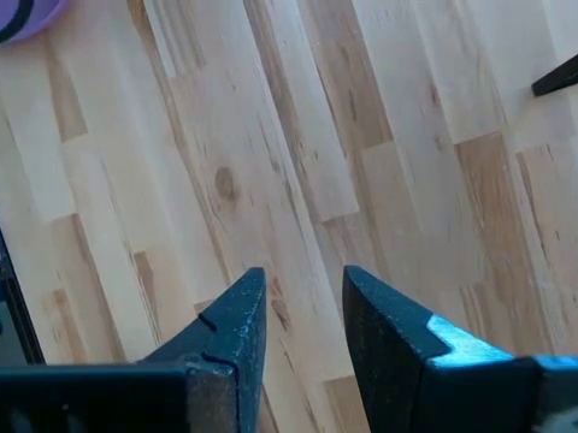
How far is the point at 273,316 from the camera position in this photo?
36.5cm

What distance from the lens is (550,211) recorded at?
1.075 feet

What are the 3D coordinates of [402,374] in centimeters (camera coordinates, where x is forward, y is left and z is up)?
(6.9, -2.0, -2.8)

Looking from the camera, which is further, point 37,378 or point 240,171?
point 240,171

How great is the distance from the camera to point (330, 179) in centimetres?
34.7

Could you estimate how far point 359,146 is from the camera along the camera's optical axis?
13.44 inches

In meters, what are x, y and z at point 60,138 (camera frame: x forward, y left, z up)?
(0.376, 0.228, 0.078)

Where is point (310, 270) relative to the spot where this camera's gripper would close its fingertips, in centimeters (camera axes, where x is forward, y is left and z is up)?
(24.8, -1.4, -3.0)

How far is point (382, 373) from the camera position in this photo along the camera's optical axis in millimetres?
77

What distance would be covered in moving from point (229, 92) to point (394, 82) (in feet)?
0.471

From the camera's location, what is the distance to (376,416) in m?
0.082

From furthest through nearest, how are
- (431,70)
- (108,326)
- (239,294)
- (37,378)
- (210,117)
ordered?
(108,326), (210,117), (431,70), (239,294), (37,378)

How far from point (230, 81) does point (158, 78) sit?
0.230 ft

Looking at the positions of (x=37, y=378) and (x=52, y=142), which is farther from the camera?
(x=52, y=142)

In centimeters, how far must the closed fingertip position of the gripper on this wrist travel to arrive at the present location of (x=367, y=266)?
25.1

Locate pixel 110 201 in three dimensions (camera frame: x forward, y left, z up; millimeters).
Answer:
(375, 176, 15)

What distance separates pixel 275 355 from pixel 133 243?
175 mm

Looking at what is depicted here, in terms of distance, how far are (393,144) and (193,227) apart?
19.6 cm

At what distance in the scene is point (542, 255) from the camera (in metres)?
0.332

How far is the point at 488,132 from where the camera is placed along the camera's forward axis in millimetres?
328

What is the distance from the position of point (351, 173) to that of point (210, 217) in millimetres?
135

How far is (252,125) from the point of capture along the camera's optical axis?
351 millimetres

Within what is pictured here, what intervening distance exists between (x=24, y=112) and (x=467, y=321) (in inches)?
18.37

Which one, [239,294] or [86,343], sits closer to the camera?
[239,294]

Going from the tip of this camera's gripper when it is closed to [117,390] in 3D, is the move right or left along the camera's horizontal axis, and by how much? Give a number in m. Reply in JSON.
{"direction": "left", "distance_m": 0.020}

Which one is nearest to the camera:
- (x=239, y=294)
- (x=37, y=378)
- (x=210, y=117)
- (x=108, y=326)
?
(x=37, y=378)

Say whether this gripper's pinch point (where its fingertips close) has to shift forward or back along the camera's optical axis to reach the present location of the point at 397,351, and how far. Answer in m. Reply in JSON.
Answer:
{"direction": "back", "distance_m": 0.040}
